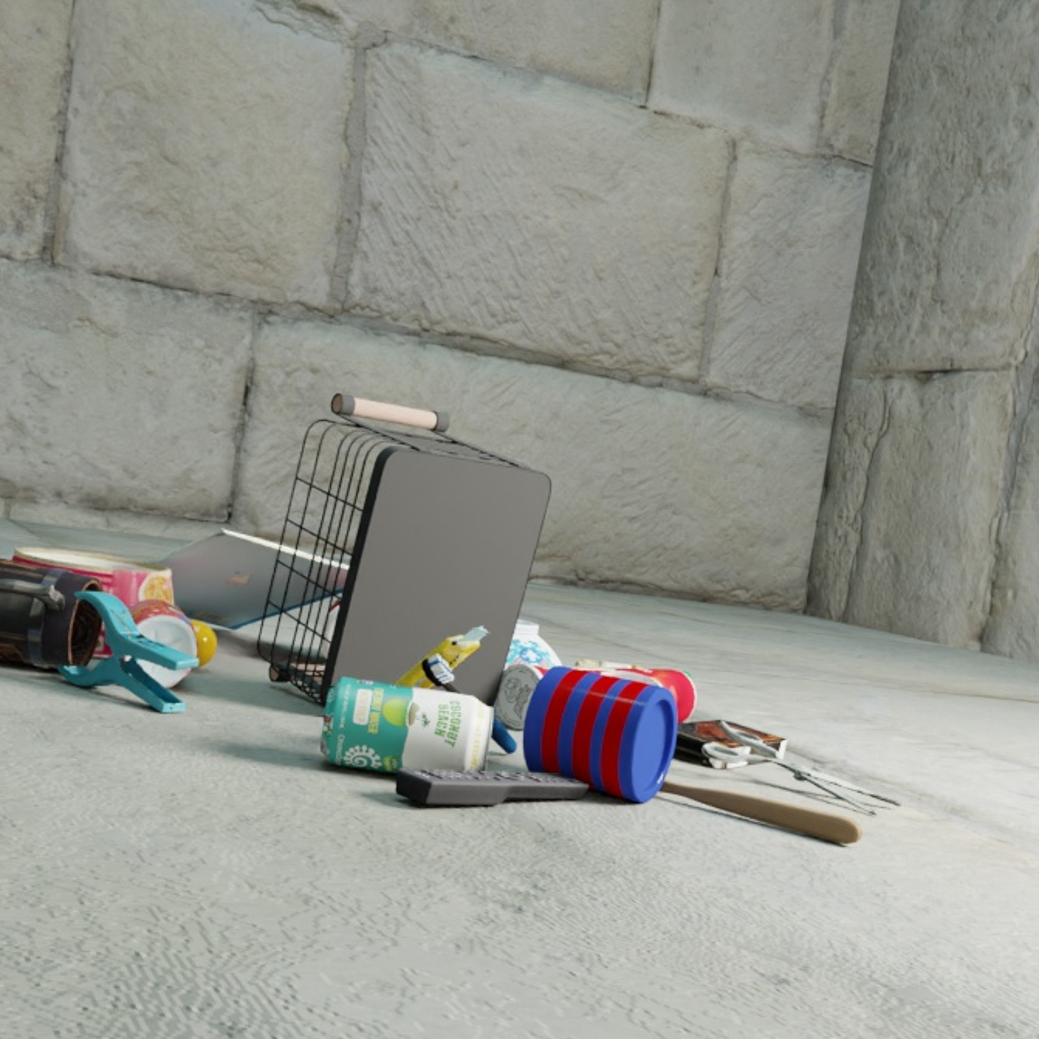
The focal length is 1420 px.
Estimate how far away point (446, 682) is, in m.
0.932
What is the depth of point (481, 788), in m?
0.836
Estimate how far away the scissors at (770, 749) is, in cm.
104.7
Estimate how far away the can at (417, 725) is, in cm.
87.8
